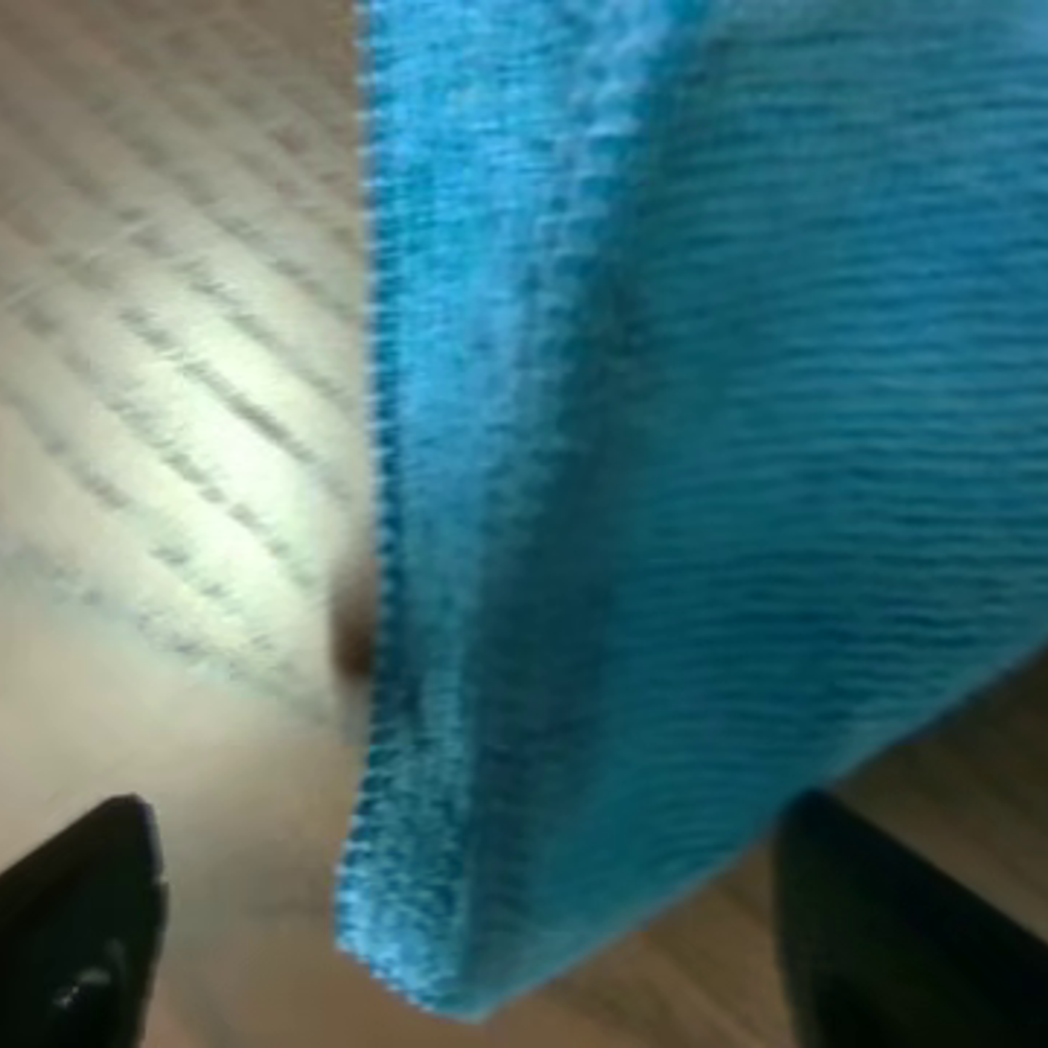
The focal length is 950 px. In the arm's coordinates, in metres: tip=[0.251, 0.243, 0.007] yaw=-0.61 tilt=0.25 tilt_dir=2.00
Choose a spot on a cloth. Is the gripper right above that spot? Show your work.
Cloth: at (886, 292)
Spot straight below the gripper: (465, 830)
Offset right in the image ~ 0.035 m
Offset up in the image ~ 0.056 m
Image right, in the arm's axes = (cos(yaw), sin(yaw)) = (cos(-0.61), sin(-0.61)) = (0.820, -0.573)
Image up, in the arm's axes = (-sin(yaw), cos(yaw)) = (0.573, 0.820)
Move = offset right * image right + offset up * image up = 0.035 * (0.820, -0.573) + 0.056 * (0.573, 0.820) = (0.061, 0.026) m
Goal = tip + move = (0.251, 0.243) + (0.061, 0.026) = (0.312, 0.269) m
Distance to move = sqrt(0.061**2 + 0.026**2) = 0.066 m
Lined up (within 0.02 m)? 0.066 >= 0.02, so no
